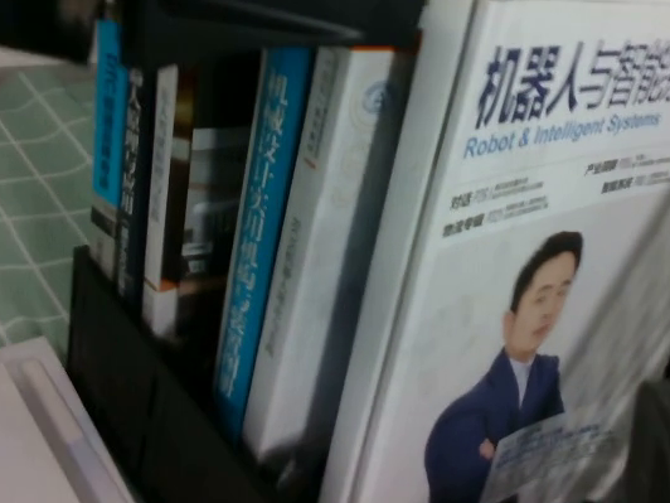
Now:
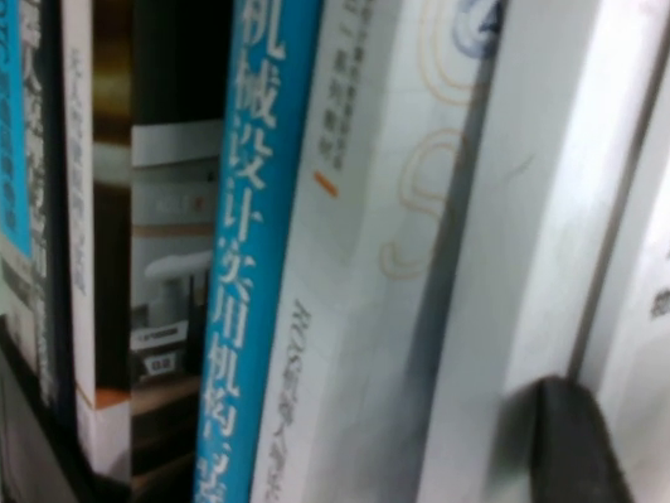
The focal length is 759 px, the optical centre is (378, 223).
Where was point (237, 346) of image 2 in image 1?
[257, 240]
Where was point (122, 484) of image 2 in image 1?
[169, 341]
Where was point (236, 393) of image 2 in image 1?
[256, 266]
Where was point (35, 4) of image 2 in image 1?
[141, 74]
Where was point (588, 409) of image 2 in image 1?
on the gripper
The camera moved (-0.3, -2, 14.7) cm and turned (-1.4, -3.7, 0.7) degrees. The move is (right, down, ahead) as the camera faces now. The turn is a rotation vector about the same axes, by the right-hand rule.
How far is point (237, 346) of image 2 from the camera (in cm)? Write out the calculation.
In image 1: (257, 240)
Lens distortion: small
Corrected for the turn = (257, 240) rotated by (1.4, 3.7, -0.7) degrees = (307, 223)
Shift in y = 223 − 346 = -123 px
Pixels from centre = 223 − 223 = 0 px
Depth = (focal length × move down − pixels from centre × move ahead) ÷ shift = (759 × (-2) − 0 × 14.7) ÷ (-123) = (-1518 − 0) ÷ (-123) = -1518 ÷ (-123) = 12.3 cm
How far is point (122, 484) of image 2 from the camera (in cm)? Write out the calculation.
In image 1: (169, 341)
Lens distortion: small
Corrected for the turn = (169, 341) rotated by (1.4, 3.7, -0.7) degrees = (223, 323)
Shift in y = 323 − 484 = -161 px
Pixels from centre = 323 − 223 = 100 px
Depth = (focal length × move down − pixels from centre × move ahead) ÷ shift = (759 × (-2) − 100 × 14.7) ÷ (-161) = (-1518 − 1470) ÷ (-161) = -2988 ÷ (-161) = 18.6 cm
